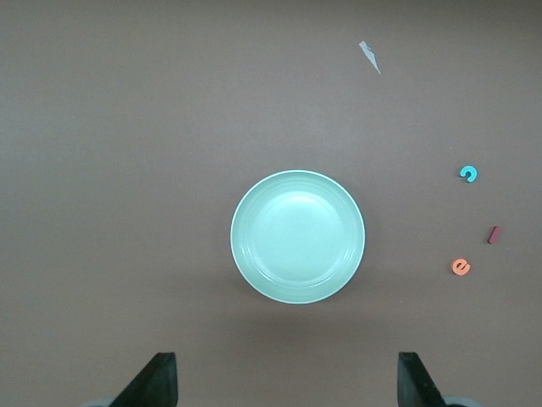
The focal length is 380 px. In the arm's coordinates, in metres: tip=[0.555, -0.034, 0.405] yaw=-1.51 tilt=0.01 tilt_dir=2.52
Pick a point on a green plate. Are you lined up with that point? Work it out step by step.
Green plate: pixel (297, 234)
Spot straight below the gripper: (307, 235)
Offset right in the picture ≈ -0.015 m
Offset up in the picture ≈ 0.002 m
Picture right, in the arm's axes = (cos(yaw), sin(yaw)) = (cos(-1.51), sin(-1.51)) = (0.061, -0.998)
Picture up, in the arm's axes = (-sin(yaw), cos(yaw)) = (0.998, 0.061)
Move = offset right * picture right + offset up * picture up = -0.015 * (0.061, -0.998) + 0.002 * (0.998, 0.061) = (0.001, 0.015) m
Target = tip + move = (0.555, -0.034) + (0.001, 0.015) = (0.556, -0.019) m
Distance to move = sqrt(0.001^2 + 0.015^2) = 0.015 m
Lined up (within 0.02 m)? 0.015 < 0.02, so yes
